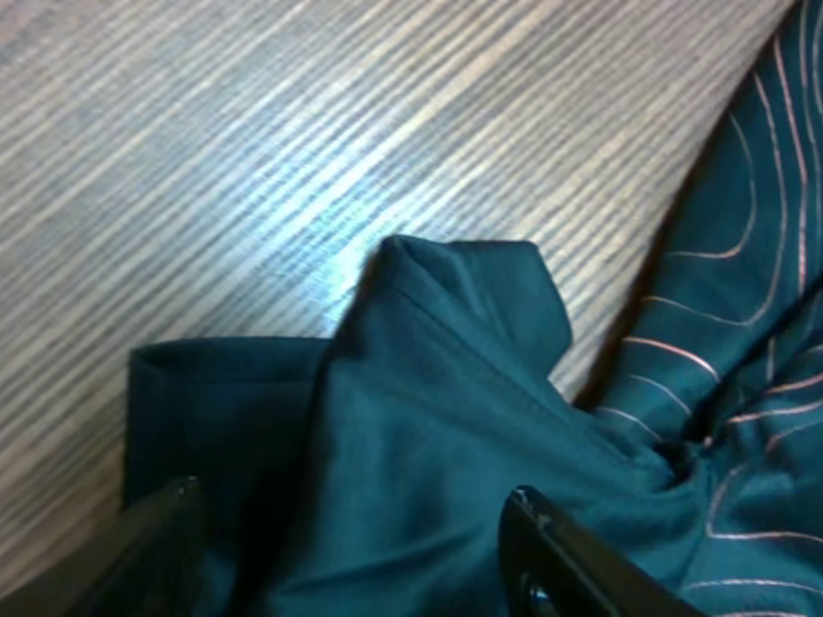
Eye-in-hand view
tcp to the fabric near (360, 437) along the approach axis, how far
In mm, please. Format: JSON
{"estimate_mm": 32}
